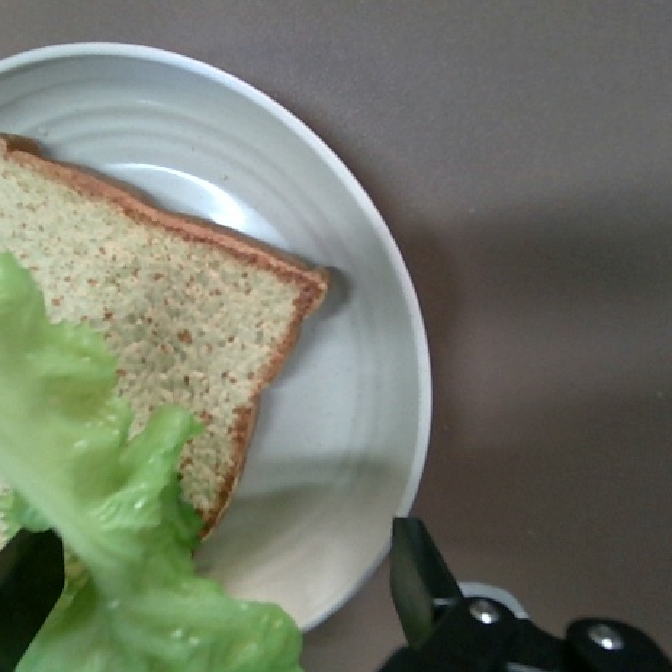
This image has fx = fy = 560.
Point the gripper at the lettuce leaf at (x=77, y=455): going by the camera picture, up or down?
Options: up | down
up
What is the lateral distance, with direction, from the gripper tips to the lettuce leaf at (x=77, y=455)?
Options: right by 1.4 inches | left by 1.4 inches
left by 1.4 inches
